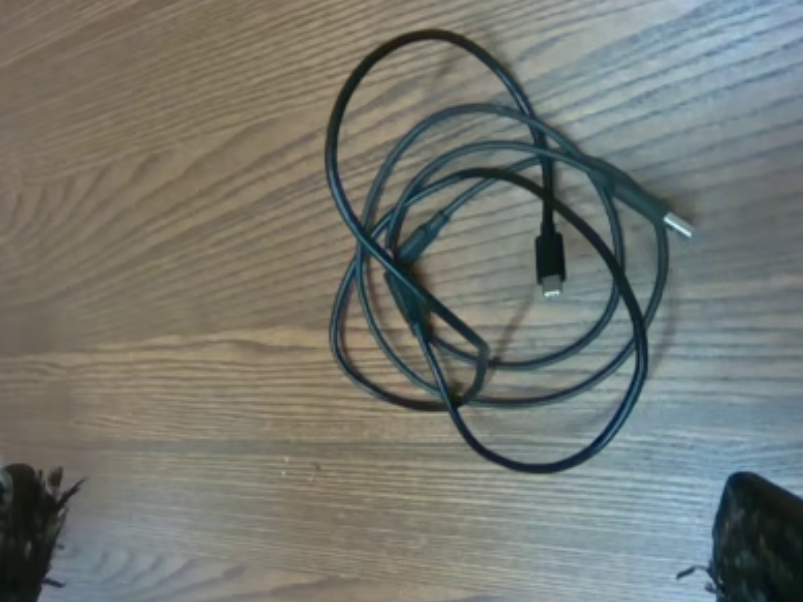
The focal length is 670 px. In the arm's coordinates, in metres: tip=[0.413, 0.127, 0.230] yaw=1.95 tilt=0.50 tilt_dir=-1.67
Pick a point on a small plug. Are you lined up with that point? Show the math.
Small plug: at (551, 263)
Where the gripper would land: (622, 240)
Offset right in the picture ~ -0.029 m
Offset up in the picture ~ -0.011 m
Picture right, in the arm's axes = (cos(yaw), sin(yaw)) = (cos(1.95), sin(1.95)) = (-0.370, 0.929)
Picture up, in the arm's axes = (-sin(yaw), cos(yaw)) = (-0.929, -0.370)
Move = offset right * picture right + offset up * picture up = -0.029 * (-0.370, 0.929) + (-0.011) * (-0.929, -0.370) = (0.021, -0.023) m
New position = tip + move = (0.413, 0.127) + (0.021, -0.023) = (0.434, 0.104) m
Length of the move = sqrt(0.021**2 + (-0.023)**2) = 0.031 m
Lined up (within 0.02 m)? 0.031 >= 0.02, so no
